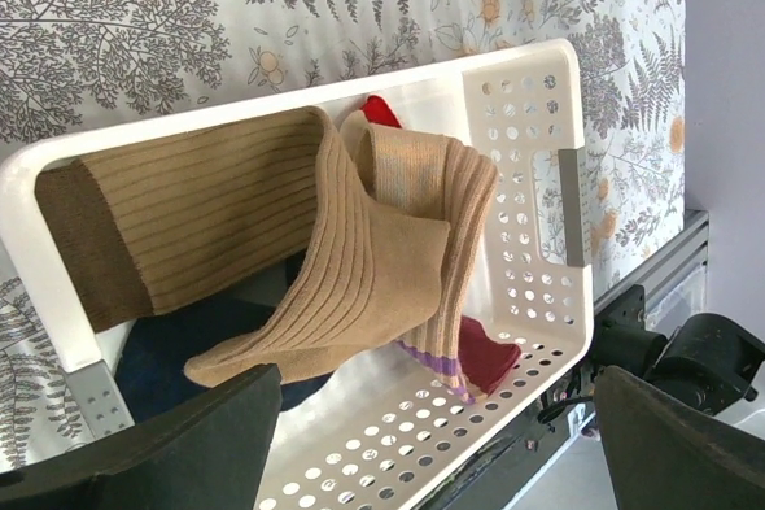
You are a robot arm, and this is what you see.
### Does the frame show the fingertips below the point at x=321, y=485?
no

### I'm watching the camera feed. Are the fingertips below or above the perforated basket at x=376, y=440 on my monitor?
above

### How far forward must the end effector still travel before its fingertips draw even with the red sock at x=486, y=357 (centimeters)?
13.2

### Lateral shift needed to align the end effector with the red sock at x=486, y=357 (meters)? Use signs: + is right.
0.029

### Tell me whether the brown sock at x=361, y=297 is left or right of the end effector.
left

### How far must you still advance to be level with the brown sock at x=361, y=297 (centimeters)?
7.2

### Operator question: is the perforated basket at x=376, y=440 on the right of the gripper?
no

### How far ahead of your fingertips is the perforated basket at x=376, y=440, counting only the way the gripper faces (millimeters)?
71

